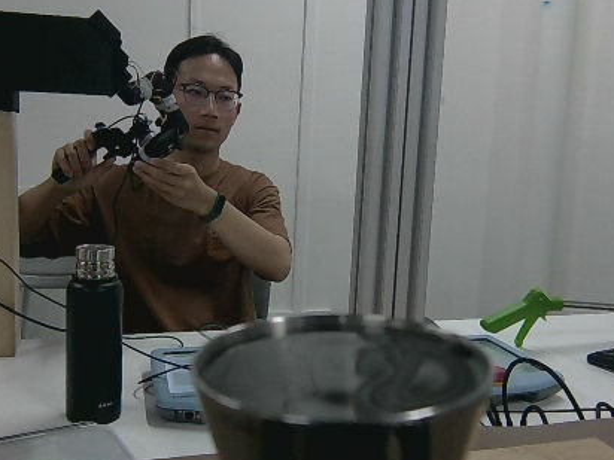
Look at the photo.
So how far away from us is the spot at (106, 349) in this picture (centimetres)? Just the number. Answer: 86
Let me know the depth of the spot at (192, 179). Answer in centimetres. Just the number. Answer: 128
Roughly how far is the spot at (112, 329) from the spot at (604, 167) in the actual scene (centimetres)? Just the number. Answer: 205
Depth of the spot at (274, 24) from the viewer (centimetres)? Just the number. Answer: 249
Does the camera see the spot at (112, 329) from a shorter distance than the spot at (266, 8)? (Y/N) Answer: Y
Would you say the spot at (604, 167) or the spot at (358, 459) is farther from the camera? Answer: spot at (604, 167)
